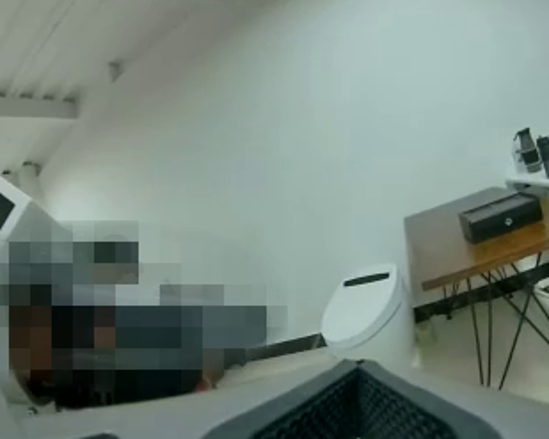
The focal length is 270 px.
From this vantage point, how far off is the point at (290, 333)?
Maybe 194.1 centimetres.

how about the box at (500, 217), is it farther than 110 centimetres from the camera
no

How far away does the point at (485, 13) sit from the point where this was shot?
The point at (485, 13) sits about 104.0 centimetres away.

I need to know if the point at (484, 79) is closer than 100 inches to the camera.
yes

